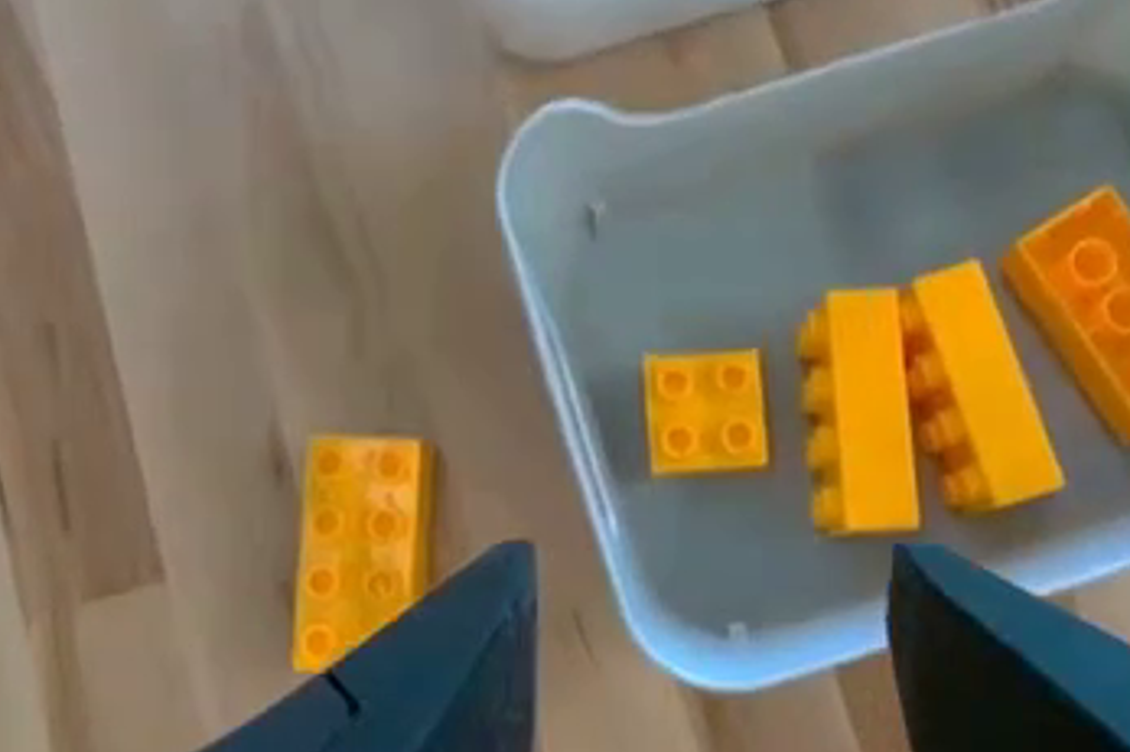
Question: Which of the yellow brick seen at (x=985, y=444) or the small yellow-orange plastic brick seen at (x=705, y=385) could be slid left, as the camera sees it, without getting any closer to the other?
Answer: The small yellow-orange plastic brick.

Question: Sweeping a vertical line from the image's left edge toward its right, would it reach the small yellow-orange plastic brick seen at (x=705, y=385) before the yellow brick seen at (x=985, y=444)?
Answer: Yes.

